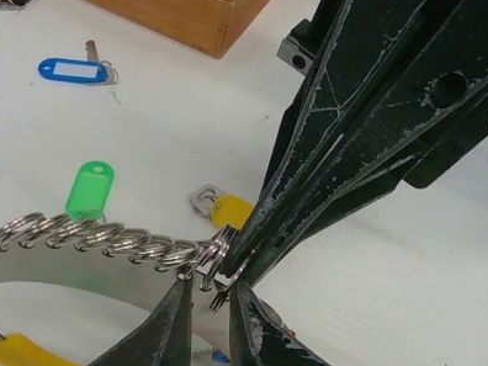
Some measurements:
Is a leftward move in the image the correct choice for getting from the green-tagged key at pixel 88,199 to the yellow-tagged key at pixel 232,211?
no

Would it be wrong to deny that the yellow-tagged key at pixel 232,211 is to the left of the green-tagged key at pixel 88,199, from the camera's perspective?
no

